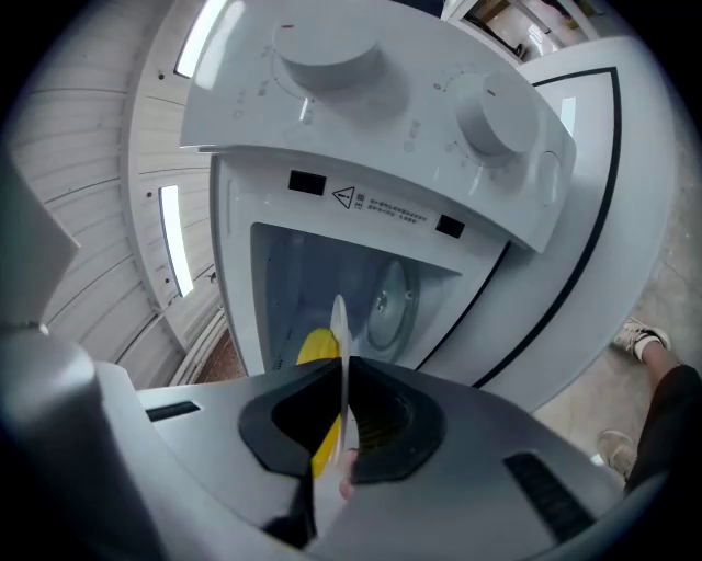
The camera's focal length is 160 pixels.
Prompt: In this picture, how far from the camera is pixel (437, 238), in cm?
Response: 11 centimetres.

Prompt: Find the real distance, not the image one, between pixel (212, 281) and pixel (221, 247). Answer in cm.
Response: 261 centimetres.

Prompt: Depth-wise, which is further back, pixel (371, 346) or pixel (387, 359)?
Response: Pixel (371, 346).

Prompt: I want the one farther from the camera, pixel (235, 301) or pixel (212, 281).
Response: Pixel (212, 281).

Prompt: Along the viewing direction, how far away is pixel (221, 247), in cm?
Response: 12 centimetres.

